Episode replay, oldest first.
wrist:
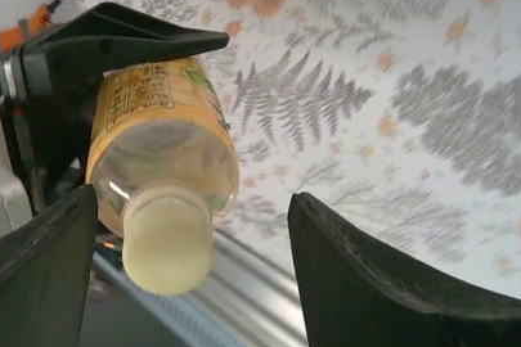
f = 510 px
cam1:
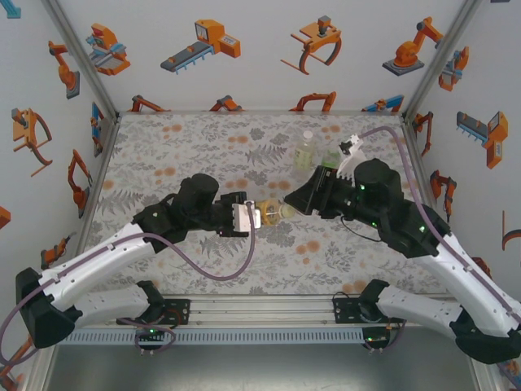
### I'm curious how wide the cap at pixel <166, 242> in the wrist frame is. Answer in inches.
roughly 1.1in

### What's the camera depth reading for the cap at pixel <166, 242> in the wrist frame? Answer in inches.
Looks like 6.3in.

